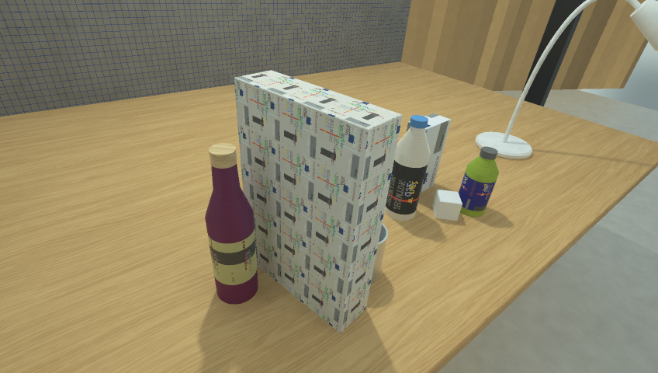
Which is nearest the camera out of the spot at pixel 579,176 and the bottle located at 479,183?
bottle located at 479,183
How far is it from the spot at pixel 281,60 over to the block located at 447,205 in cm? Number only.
100.9
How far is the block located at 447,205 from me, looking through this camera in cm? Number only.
67.8
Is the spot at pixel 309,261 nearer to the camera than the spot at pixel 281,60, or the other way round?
spot at pixel 309,261
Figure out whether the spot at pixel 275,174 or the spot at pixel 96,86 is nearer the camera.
spot at pixel 275,174
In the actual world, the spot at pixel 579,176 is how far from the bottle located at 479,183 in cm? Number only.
41.3
